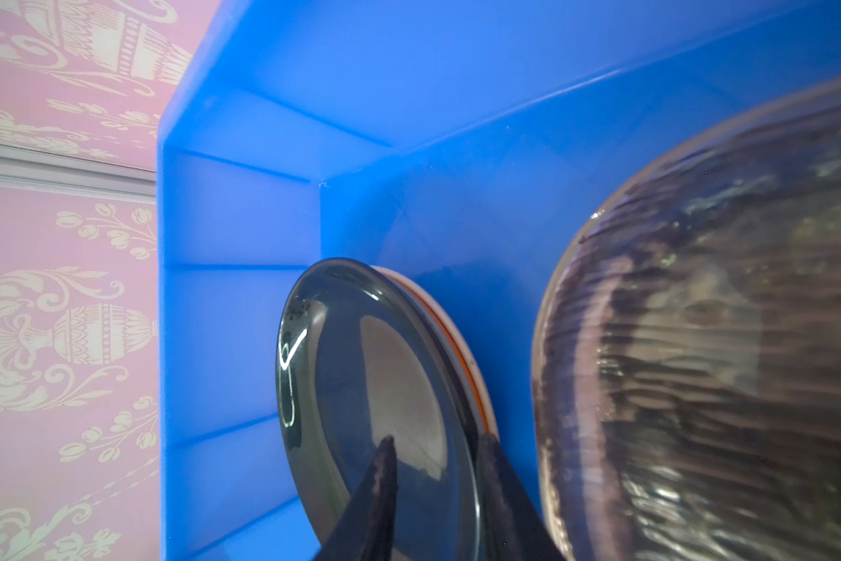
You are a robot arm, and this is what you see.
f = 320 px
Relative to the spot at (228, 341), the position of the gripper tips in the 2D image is lower.
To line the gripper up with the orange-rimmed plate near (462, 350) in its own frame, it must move 13 mm up.
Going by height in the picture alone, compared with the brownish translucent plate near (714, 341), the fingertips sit lower.
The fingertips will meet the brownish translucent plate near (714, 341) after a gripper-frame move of 73 mm right, 37 mm up and 4 mm forward.
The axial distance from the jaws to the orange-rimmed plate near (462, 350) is 31 mm.
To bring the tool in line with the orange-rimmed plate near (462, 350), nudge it right.
